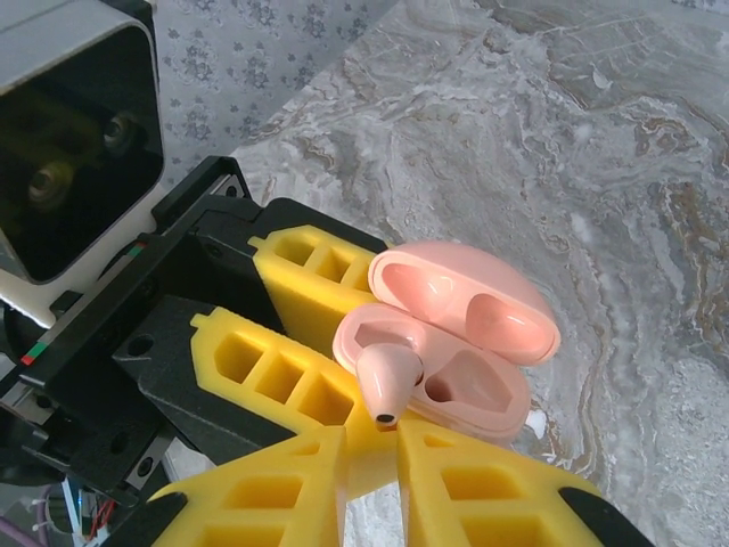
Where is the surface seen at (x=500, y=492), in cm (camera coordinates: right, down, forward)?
(2.2, 3.5, 7.1)

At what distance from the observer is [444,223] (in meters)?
0.459

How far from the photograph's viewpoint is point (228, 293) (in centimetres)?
14.1

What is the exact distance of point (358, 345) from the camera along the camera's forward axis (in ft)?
0.347

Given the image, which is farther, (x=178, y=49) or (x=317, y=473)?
(x=178, y=49)

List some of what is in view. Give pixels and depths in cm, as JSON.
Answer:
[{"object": "earbud", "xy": [387, 382], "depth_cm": 8.7}]

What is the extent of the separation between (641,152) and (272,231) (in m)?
0.420

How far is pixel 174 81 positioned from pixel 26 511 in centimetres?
54.9

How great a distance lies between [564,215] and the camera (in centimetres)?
41.7

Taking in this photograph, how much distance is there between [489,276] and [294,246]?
5.6 centimetres

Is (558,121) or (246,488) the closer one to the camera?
(246,488)

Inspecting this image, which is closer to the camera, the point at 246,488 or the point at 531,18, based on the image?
the point at 246,488

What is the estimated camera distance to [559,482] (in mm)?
64

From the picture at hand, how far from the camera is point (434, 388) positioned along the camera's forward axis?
0.105 metres

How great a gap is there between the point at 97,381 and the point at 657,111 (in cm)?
50.8

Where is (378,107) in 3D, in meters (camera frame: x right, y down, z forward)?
(0.016, -0.214, 0.570)

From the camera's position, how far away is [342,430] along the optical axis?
8.6cm

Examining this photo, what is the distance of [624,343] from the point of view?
1.154 feet
